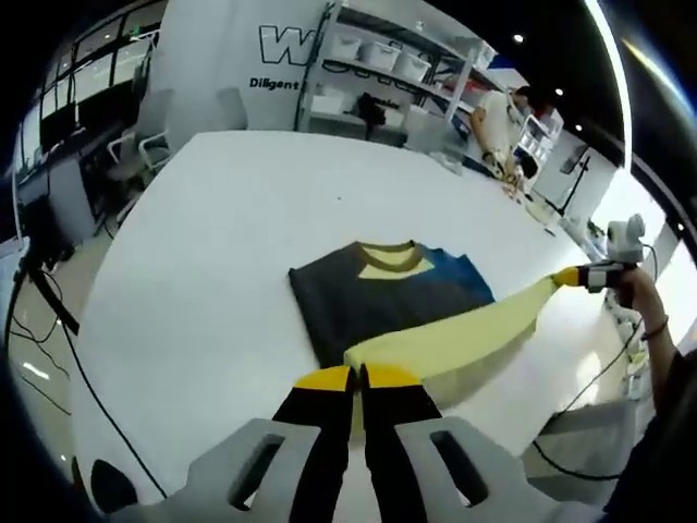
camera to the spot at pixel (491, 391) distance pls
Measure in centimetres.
24.5cm

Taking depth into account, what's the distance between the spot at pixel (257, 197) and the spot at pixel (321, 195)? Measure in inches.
5.6in

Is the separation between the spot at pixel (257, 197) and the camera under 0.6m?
yes

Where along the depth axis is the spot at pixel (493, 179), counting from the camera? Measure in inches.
55.5in

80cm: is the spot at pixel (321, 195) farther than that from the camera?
no

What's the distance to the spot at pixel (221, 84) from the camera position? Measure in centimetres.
150.4cm

